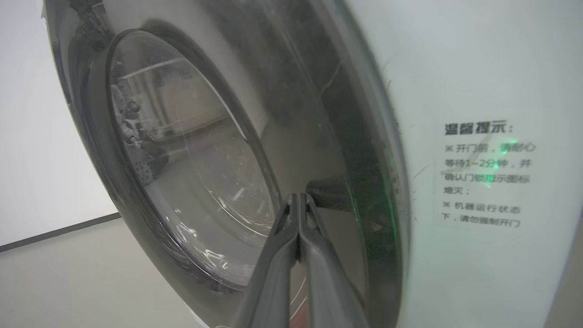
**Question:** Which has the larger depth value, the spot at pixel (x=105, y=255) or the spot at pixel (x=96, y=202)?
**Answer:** the spot at pixel (x=96, y=202)

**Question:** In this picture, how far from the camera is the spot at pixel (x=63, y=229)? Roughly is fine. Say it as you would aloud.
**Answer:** thirty-nine inches

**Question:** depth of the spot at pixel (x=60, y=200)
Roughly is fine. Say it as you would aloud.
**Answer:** thirty-eight inches

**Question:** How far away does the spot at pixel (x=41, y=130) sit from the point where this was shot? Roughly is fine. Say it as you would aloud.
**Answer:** thirty-four inches

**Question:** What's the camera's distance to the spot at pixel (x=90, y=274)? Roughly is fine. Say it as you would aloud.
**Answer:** thirty-two inches

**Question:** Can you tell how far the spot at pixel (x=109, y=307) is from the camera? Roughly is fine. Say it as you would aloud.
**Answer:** twenty-seven inches

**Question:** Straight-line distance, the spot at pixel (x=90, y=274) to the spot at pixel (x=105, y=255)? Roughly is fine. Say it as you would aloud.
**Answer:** four inches

